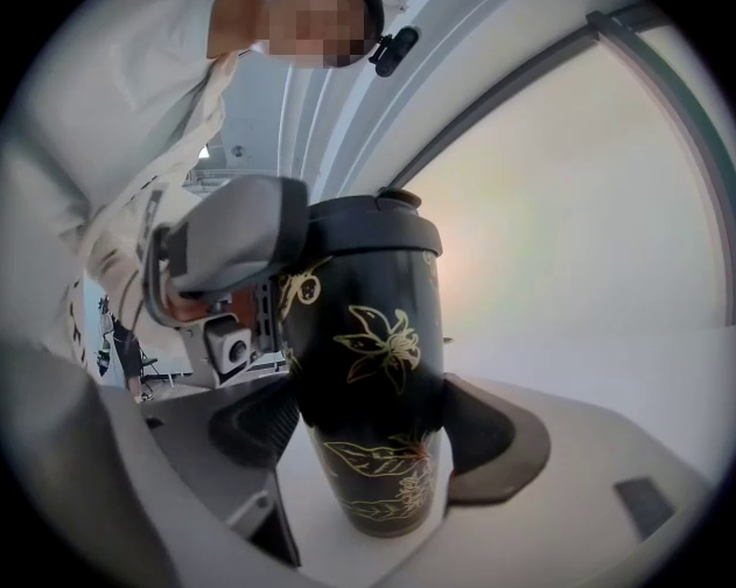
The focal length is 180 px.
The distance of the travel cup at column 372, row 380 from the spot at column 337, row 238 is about 0.059 metres.
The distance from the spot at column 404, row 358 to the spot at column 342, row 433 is 0.049 metres.
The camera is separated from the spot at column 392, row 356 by 0.069 metres.
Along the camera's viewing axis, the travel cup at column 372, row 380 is 0.069 metres out.
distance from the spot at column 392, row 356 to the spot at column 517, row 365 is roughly 1.009 metres
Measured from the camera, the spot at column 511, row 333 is 0.716 metres away.
